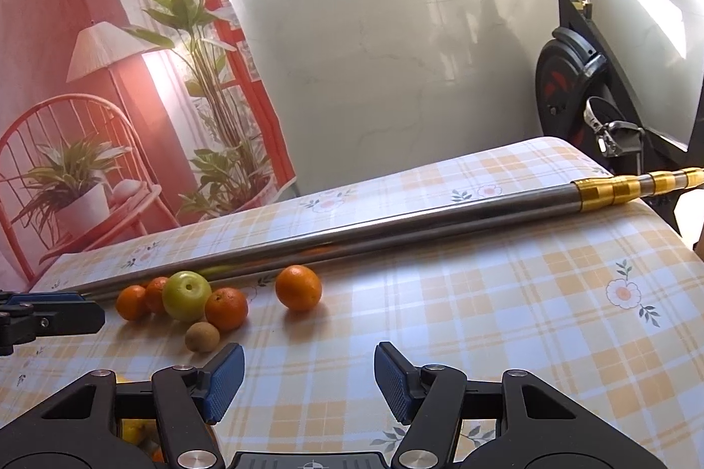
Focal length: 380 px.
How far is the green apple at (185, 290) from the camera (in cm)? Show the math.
True size ≈ 4.8 cm
Opposite edges: (178, 321), (191, 271)
Size in the image = √((191 - 178)² + (321 - 271)²) = 52 px
Depth = focal length × true size / size in the image = 380 × 4.8 / 52 = 35.1 cm
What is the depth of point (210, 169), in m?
1.054
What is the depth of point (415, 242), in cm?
32.3
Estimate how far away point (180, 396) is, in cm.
8.1
